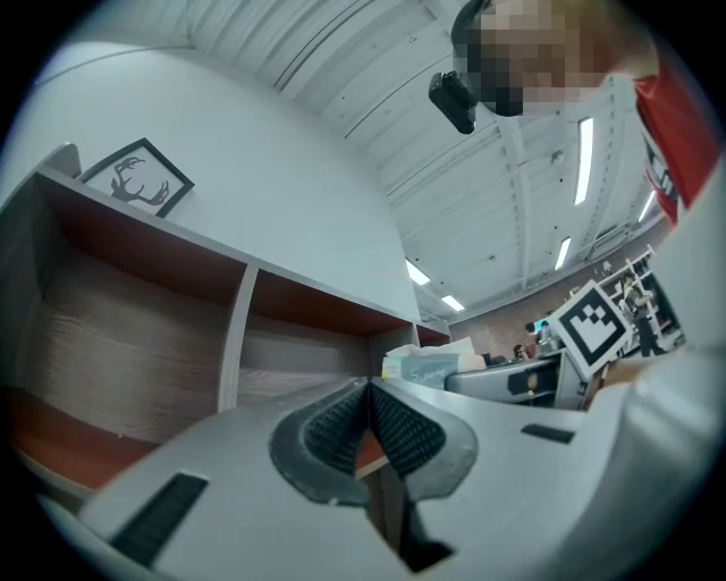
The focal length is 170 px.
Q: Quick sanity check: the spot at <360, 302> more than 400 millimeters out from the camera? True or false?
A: False
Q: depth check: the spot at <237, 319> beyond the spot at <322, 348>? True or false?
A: False
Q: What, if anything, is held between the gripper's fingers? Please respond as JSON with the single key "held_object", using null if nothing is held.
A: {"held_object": null}
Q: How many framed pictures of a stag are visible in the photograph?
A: There is one framed picture of a stag.
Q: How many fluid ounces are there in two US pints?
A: 32 US fluid ounces
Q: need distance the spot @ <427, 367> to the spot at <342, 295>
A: Around 137 millimeters
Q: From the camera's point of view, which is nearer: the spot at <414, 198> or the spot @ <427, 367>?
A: The spot @ <427, 367>
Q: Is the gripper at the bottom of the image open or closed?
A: Closed, or very nearly so
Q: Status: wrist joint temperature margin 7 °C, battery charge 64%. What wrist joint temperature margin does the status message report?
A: 7 °C
